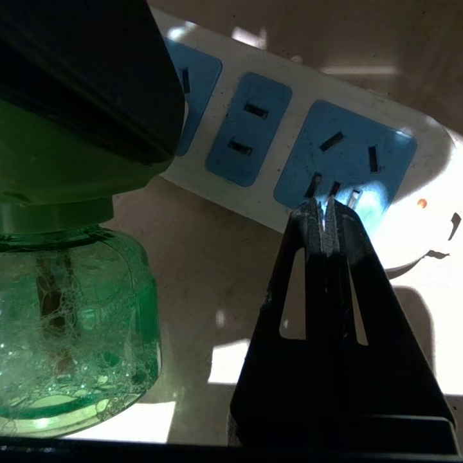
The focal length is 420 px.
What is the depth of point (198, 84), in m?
0.127
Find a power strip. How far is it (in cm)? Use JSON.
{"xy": [294, 137], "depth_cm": 12.3}
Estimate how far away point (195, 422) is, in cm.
12.1
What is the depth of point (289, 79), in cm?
12.3
